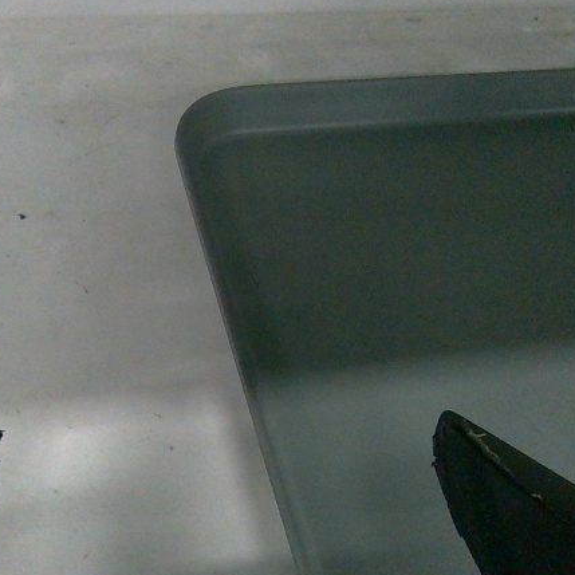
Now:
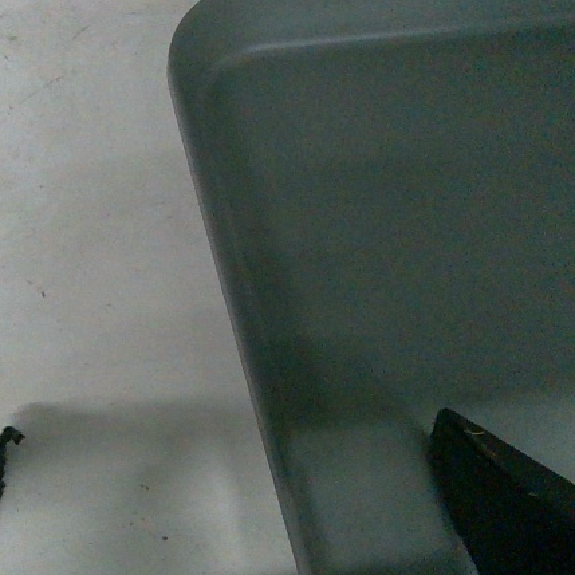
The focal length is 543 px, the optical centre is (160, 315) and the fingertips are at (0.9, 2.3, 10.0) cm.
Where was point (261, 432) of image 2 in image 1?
[238, 371]
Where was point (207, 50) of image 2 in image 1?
[202, 132]
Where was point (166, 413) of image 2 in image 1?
[174, 368]
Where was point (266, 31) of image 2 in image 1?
[244, 121]
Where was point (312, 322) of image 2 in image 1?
[273, 295]
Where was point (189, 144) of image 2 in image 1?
[189, 194]
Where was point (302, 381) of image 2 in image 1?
[266, 334]
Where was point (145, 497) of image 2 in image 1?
[158, 422]
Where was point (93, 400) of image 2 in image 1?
[121, 359]
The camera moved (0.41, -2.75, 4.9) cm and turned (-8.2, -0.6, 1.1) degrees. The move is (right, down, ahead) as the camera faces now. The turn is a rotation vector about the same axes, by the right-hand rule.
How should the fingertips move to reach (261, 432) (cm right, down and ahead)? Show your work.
Match in image 1: (238, 371)
Lens distortion: small
Without the rotation = (238, 371) rotated by (8.2, 0.6, -1.1) degrees = (244, 292)
Disparity in y = 292 - 432 = -140 px
Pixels from centre = 292 - 315 = -23 px
Depth = (focal length * move down - pixels from centre * move ahead) / disparity = (543 * (-2.75) - (-23) * 4.9) / (-140) = (-1493.25 - (-112.7)) / (-140) = -1380.55 / (-140) = 9.9 cm
Right of the camera = (x - centre x) * depth / focal length = (261 - 160) * 9.9 / 543 = 1.8 cm
Down from the camera = (y - centre y) * depth / focal length = (432 - 315) * 9.9 / 543 = 2.1 cm
Offset = (right, down, depth) - fingertips = (1.8, 2.1, 9.9) - (0.9, 2.3, 10.0) = (0.9, -0.2, -0.1) cm
Between the fingers? yes
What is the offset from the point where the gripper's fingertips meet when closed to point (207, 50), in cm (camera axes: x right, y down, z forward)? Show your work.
Match in image 1: (202, 132)
Lens distortion: small, but the parallax is too slight for a reliable depth
Estimated depth ~ 14.8 cm
Right of the camera = (x - centre x) * depth / focal length = (207 - 160) * 14.8 / 543 = 1.3 cm
Down from the camera = (y - centre y) * depth / focal length = (50 - 315) * 14.8 / 543 = -7.2 cm
Offset = (right, down, depth) - fingertips = (1.3, -7.2, 14.8) - (0.9, 2.3, 10.0) = (0.4, -9.5, 4.8) cm
Between the fingers? no
